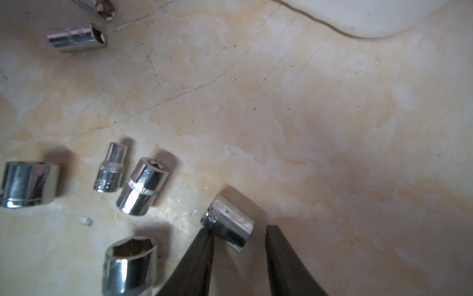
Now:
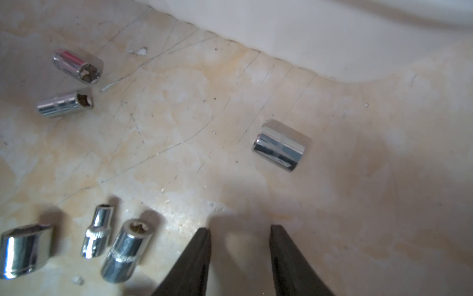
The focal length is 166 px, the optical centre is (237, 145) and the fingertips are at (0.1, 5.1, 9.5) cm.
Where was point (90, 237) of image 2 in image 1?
[104, 172]
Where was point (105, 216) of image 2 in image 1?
[119, 152]
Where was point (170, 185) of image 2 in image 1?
[187, 128]
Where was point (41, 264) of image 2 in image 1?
[47, 199]
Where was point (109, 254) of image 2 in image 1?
[124, 189]
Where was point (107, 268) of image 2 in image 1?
[123, 199]
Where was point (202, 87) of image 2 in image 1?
[222, 34]
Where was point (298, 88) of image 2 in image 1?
[316, 42]
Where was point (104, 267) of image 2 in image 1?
[120, 200]
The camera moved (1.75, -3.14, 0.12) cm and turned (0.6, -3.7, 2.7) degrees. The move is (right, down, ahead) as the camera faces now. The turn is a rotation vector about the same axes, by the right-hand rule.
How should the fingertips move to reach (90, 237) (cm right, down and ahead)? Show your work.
Match in image 1: (104, 172)
Lens distortion: small
Without the rotation = (104, 172) rotated by (-0.6, 3.7, -2.7) degrees = (122, 178)
Shift in y = 178 - 237 = -59 px
Pixels from centre = 178 - 145 = 33 px
Depth = (focal length · move down - pixels from centre · move ahead) / shift = (166 · (-3.14) - 33 · 0.12) / (-59) = (-521.24 - 3.96) / (-59) = -525.2 / (-59) = 8.9 cm
Right of the camera ≈ -7.9 cm
Down from the camera ≈ 4.6 cm
From the fingertips = (right, down, depth) - fingertips = (-7.9, 4.6, 8.9) - (0.1, 5.1, 9.5) = (-8.0, -0.5, -0.6) cm
If I closed now, would that point be between the fingertips? no
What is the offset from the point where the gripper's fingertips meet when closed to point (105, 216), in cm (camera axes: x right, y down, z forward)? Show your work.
Match in image 1: (119, 152)
Lens distortion: small
Without the rotation = (119, 152) rotated by (-0.6, 3.7, -2.7) degrees = (135, 158)
Shift in y = 158 - 216 = -58 px
Pixels from centre = 158 - 145 = 13 px
Depth = (focal length · move down - pixels from centre · move ahead) / shift = (166 · (-3.14) - 13 · 0.12) / (-58) = (-521.24 - 1.56) / (-58) = -522.8 / (-58) = 9.0 cm
Right of the camera ≈ -7.3 cm
Down from the camera ≈ 3.6 cm
From the fingertips = (right, down, depth) - fingertips = (-7.3, 3.6, 9.0) - (0.1, 5.1, 9.5) = (-7.4, -1.5, -0.5) cm
If I closed now, would that point be between the fingertips? no
